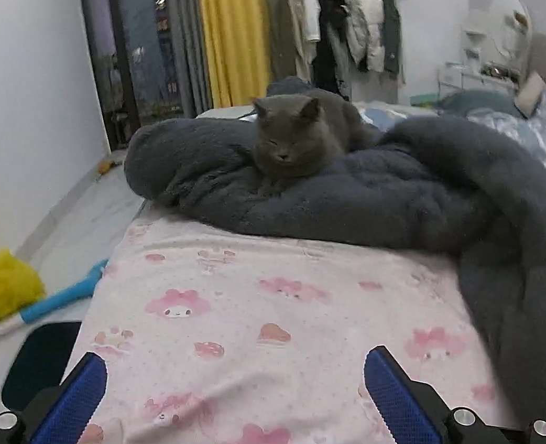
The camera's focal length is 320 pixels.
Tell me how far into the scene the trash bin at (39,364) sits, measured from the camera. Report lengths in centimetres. 49.3
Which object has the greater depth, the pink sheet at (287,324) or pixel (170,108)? pixel (170,108)
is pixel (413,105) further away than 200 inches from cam No.
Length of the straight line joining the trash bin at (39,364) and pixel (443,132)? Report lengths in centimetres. 85.0
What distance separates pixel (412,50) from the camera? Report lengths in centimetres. 205.9
